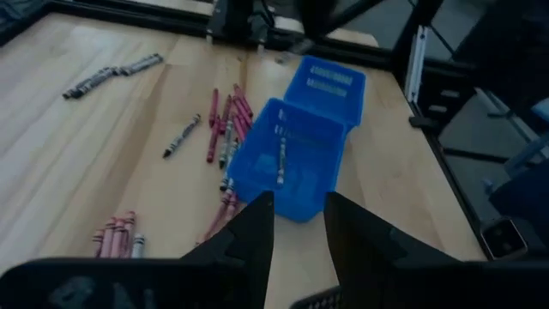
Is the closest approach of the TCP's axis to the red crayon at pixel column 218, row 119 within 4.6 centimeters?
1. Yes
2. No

2

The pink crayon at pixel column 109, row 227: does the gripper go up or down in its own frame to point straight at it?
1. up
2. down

2

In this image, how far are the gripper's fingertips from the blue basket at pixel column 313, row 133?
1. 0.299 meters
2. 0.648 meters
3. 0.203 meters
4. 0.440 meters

1

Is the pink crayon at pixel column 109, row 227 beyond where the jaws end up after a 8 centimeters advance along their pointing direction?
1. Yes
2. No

1

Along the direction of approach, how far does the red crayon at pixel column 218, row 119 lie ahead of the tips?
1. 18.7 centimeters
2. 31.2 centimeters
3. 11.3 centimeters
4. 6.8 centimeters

2

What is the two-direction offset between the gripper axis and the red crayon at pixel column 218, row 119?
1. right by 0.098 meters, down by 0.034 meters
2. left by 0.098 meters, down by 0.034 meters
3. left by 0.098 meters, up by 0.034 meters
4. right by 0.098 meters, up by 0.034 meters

2

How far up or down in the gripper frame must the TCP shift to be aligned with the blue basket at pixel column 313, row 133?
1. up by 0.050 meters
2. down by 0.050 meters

2

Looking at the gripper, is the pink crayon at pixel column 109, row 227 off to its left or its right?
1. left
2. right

1

